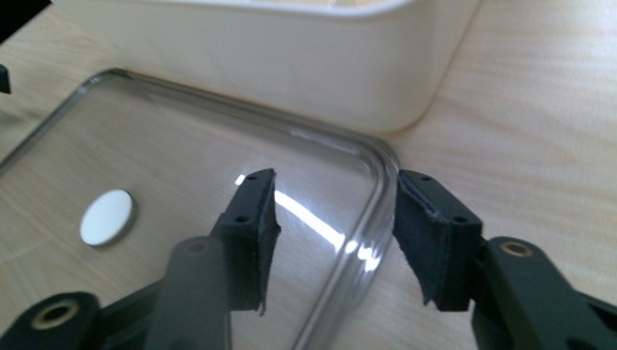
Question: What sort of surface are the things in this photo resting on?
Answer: They are resting on a pale wooden surface.

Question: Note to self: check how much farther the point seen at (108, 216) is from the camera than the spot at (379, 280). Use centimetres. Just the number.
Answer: 5.3

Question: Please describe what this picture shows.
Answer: Two dark gripper fingers are held over the edge of a clear plastic tray or lid, with a small white disc and a cream-white container nearby.

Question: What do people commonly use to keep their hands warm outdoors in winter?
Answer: Gloves or mittens

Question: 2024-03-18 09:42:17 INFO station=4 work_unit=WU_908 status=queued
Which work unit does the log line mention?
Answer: WU_908

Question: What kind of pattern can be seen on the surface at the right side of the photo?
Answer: Faint wood grain

